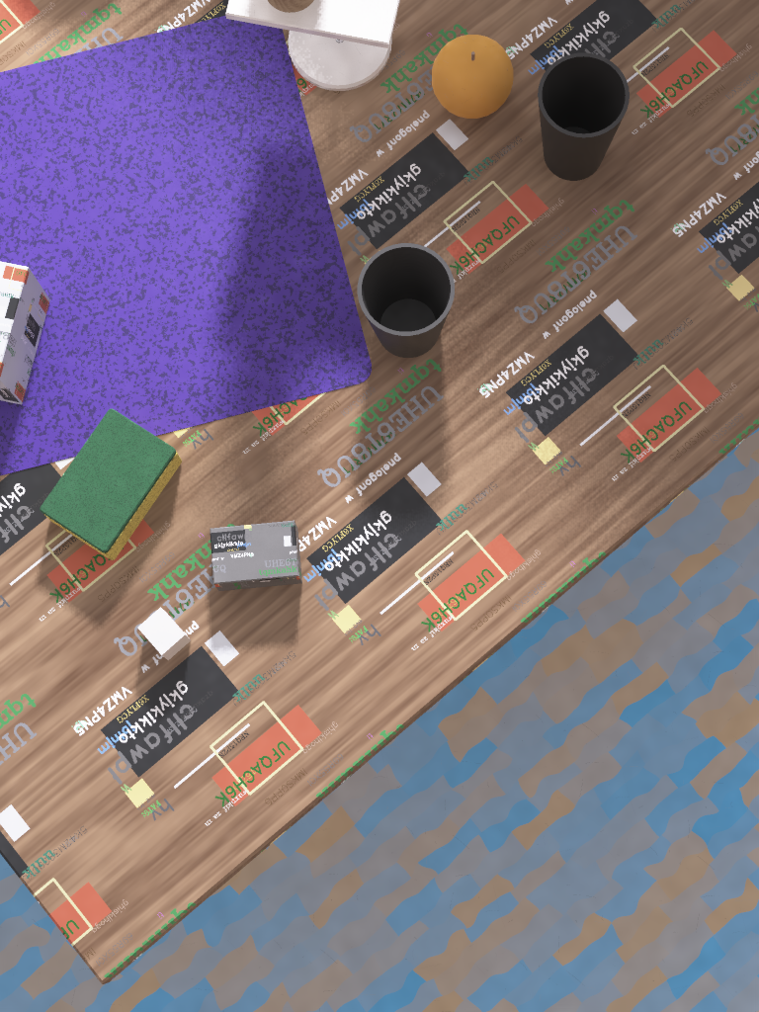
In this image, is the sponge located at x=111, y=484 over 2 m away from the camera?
no
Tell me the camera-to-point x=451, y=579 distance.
1.29 m
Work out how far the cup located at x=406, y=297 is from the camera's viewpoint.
1.33 m
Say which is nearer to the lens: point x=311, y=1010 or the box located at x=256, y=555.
the box located at x=256, y=555
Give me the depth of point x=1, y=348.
1.26 m
